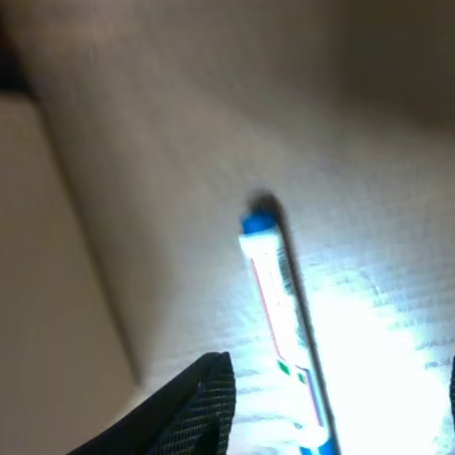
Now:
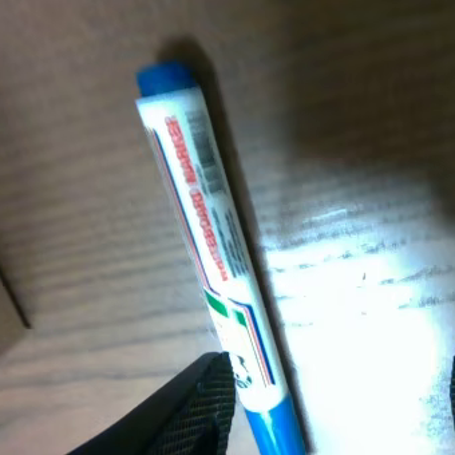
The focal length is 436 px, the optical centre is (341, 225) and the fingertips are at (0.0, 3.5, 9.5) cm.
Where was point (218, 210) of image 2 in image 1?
[290, 307]
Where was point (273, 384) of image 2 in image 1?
[322, 427]
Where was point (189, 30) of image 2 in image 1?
[270, 188]
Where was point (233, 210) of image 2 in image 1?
[298, 305]
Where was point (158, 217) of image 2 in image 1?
[245, 309]
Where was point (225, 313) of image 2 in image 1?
[291, 374]
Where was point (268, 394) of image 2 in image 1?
[317, 434]
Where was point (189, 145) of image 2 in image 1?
[275, 267]
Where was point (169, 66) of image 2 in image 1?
[259, 214]
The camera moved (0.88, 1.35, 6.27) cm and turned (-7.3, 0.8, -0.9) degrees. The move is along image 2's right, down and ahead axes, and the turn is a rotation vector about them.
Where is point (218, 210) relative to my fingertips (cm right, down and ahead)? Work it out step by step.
Same point in image 1: (290, 307)
Lens distortion: small
Corrected for the turn = (290, 307) rotated by (7.3, -0.8, 0.9) degrees = (284, 250)
Disparity in x = 284 - 218 = 66 px
Pixels from centre = 284 - 341 = -57 px
Depth = (focal length · move right - pixels from centre · move ahead) / disparity = (436 · 0.88 - (-57) · 6.27) / 66 = (383.68 - (-357.39)) / 66 = 741.07 / 66 = 11.2 cm
Right of the camera = (x - centre x) · depth / focal length = (218 - 341) · 11.2 / 436 = -3.2 cm
Down from the camera = (y - centre y) · depth / focal length = (210 - 225) · 11.2 / 436 = -0.4 cm
Offset = (right, down, depth) - fingertips = (-3.2, -0.4, 11.2) - (0.0, 3.5, 9.5) = (-3.2, -3.9, 1.7) cm
Is that point where the fingertips would close? no
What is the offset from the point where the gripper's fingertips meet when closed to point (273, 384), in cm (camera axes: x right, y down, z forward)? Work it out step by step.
Same point in image 1: (322, 427)
Lens distortion: small
Corrected for the turn = (322, 427) rotated by (7.3, -0.8, 0.9) degrees = (314, 363)
Disparity in x = 314 - 273 = 41 px
Pixels from centre = 314 - 341 = -27 px
Depth = (focal length · move right - pixels from centre · move ahead) / disparity = (436 · 0.88 - (-27) · 6.27) / 41 = (383.68 - (-169.29)) / 41 = 552.97 / 41 = 13.5 cm
Right of the camera = (x - centre x) · depth / focal length = (273 - 341) · 13.5 / 436 = -2.1 cm
Down from the camera = (y - centre y) · depth / focal length = (384 - 225) · 13.5 / 436 = 4.9 cm
Offset = (right, down, depth) - fingertips = (-2.1, 4.9, 13.5) - (0.0, 3.5, 9.5) = (-2.1, 1.4, 4.0) cm
Is that point where the fingertips would close? no
